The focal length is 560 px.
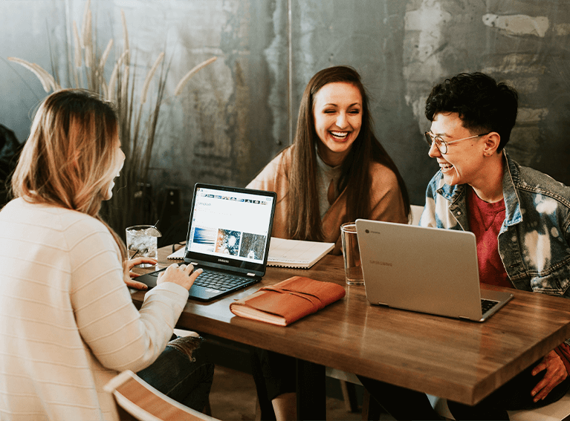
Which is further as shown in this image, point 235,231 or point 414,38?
point 414,38

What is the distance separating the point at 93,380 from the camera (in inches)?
47.9

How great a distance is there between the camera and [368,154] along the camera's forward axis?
2.31m

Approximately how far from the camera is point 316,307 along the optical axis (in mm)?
1377

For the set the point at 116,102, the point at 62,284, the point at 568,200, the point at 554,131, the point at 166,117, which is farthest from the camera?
the point at 166,117

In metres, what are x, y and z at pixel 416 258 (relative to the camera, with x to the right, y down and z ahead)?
(0.31, 0.11, 1.31)

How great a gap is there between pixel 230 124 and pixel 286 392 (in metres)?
1.84

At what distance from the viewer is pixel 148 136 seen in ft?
10.1

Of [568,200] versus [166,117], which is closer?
[568,200]

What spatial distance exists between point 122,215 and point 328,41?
1.39 meters

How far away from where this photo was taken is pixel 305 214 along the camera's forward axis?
2264mm

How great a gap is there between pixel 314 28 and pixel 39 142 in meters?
1.90

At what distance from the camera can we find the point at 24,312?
1.16 m

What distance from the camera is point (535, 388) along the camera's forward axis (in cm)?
142

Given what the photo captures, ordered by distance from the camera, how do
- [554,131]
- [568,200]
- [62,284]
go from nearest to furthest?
[62,284] → [568,200] → [554,131]

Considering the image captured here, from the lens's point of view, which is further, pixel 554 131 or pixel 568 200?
pixel 554 131

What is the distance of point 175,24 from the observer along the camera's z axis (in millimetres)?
3295

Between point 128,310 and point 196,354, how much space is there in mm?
562

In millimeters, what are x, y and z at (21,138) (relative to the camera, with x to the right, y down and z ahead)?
(-1757, -480, 3742)

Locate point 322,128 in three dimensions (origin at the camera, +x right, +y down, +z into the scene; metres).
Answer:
(0.15, -0.34, 2.30)

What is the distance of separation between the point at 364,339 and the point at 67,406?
0.64 m

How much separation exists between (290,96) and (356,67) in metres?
0.43

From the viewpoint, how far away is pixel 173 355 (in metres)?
1.60
